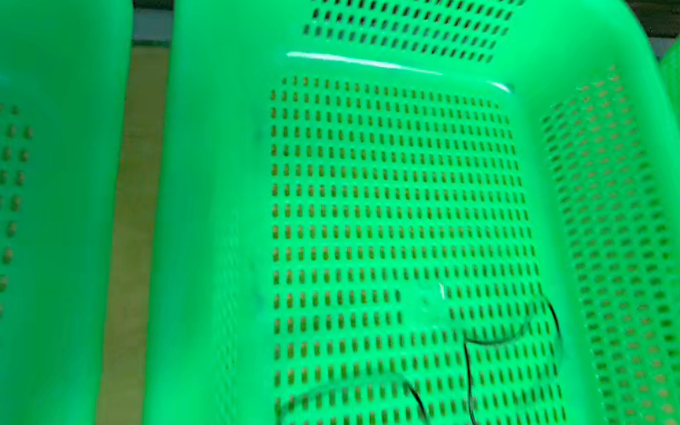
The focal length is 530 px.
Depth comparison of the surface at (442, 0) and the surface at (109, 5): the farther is the surface at (442, 0).
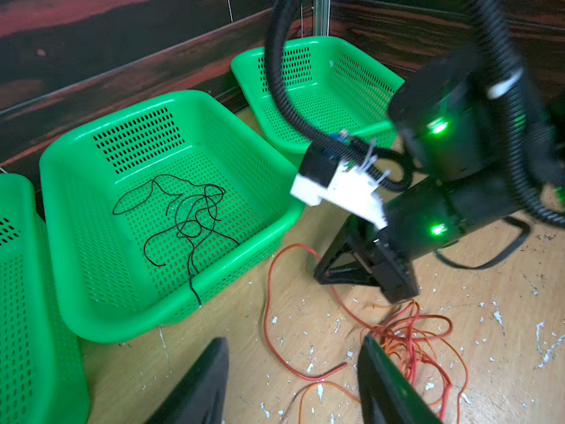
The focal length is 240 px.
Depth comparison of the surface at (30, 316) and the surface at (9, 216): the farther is the surface at (9, 216).
